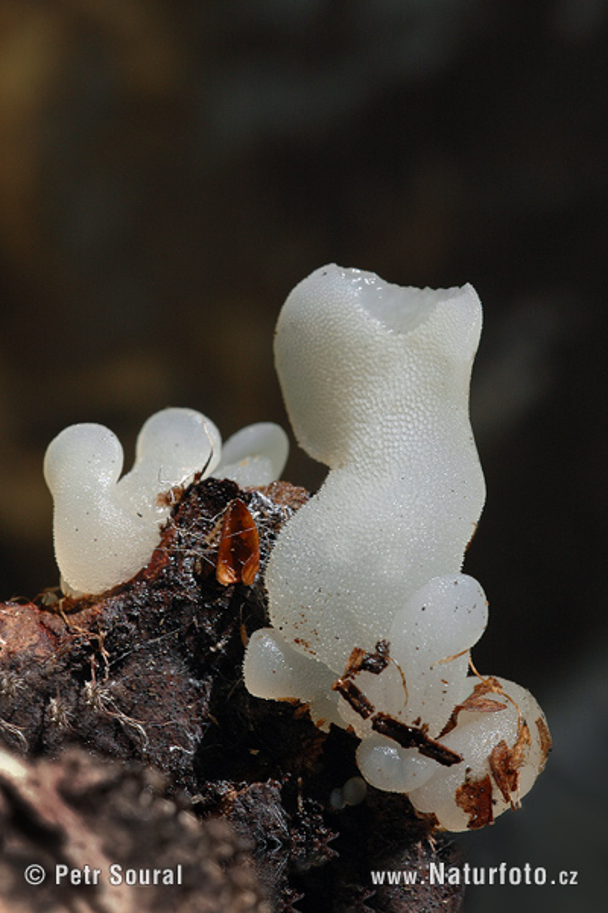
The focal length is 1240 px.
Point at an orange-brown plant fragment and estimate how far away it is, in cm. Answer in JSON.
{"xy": [237, 547], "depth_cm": 7.7}
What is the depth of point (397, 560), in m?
0.071
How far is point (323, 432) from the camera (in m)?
0.079
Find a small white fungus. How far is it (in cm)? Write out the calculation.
Location: (136, 498)
Opposite edges: (53, 531), (275, 425)
Apparent size = sqrt((275 - 53)^2 + (531 - 425)^2) = 246 px
Actual size ≈ 1.6 cm
Depth = focal length * actual size / apparent size = 1240 * 1.6 / 246 = 8.1 cm
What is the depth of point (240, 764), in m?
0.075
